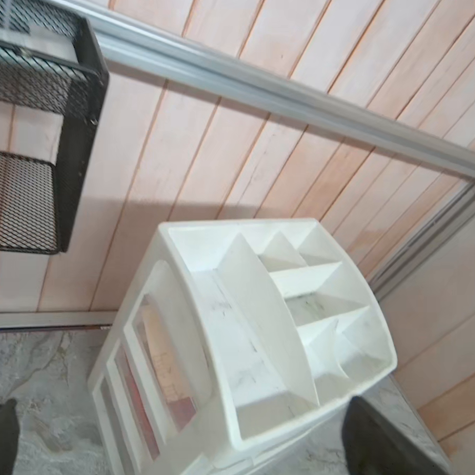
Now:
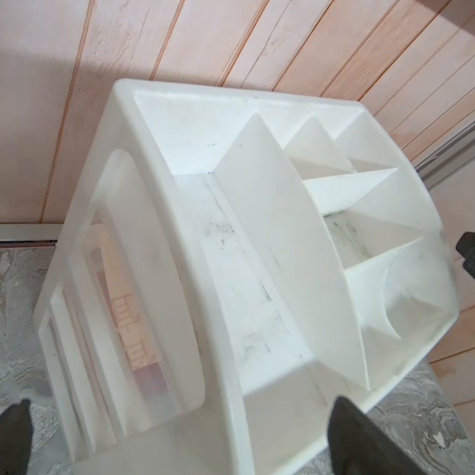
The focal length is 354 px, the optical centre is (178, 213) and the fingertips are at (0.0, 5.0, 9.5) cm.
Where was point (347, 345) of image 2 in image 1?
[304, 378]
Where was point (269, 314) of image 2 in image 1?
[255, 360]
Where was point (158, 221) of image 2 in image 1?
[183, 296]
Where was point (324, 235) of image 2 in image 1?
[283, 305]
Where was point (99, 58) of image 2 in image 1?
[140, 196]
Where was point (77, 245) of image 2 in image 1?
[129, 320]
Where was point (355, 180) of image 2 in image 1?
[310, 271]
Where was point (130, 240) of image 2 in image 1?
[167, 312]
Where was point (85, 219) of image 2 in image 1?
[136, 302]
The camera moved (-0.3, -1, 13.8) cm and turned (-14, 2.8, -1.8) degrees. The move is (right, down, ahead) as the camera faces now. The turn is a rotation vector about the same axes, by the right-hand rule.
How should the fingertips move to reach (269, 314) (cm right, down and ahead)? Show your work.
Same point in image 1: (255, 360)
Lens distortion: small, but non-square pixels can throw off triangulation
Estimated depth ~ 23.5 cm
Right of the camera ~ 6.0 cm
Down from the camera ~ 6.2 cm
From the fingertips = (right, down, depth) - fingertips = (6.0, 6.2, 23.5) - (0.0, 5.0, 9.5) = (6.0, 1.2, 14.0) cm
Between the fingers? no
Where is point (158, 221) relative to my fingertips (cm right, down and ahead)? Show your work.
Same point in image 1: (183, 296)
Lens distortion: small, but non-square pixels can throw off triangulation
Estimated depth ~ 16.0 cm
Right of the camera = (x - centre x) * depth / focal length = (158 - 178) * 16.0 / 354 = -0.9 cm
Down from the camera = (y - centre y) * depth / focal length = (221 - 213) * 16.0 / 354 = 0.4 cm
From the fingertips = (right, down, depth) - fingertips = (-0.9, 0.4, 16.0) - (0.0, 5.0, 9.5) = (-0.9, -4.6, 6.5) cm
Between the fingers? no
